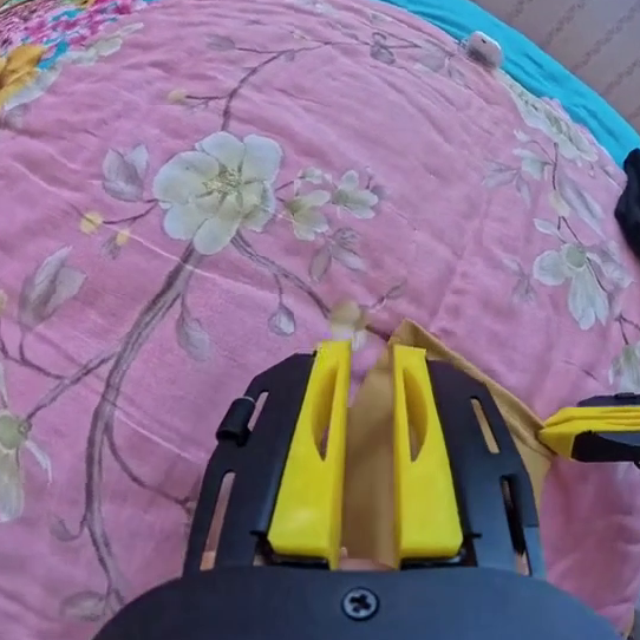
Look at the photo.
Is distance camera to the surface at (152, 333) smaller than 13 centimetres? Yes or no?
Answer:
No
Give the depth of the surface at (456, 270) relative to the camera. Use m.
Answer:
0.26 metres
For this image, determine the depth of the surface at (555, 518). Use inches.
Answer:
8 inches
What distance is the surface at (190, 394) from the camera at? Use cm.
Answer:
20 centimetres
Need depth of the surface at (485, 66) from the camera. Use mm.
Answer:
392 millimetres
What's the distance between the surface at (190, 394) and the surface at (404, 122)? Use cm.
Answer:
32 centimetres
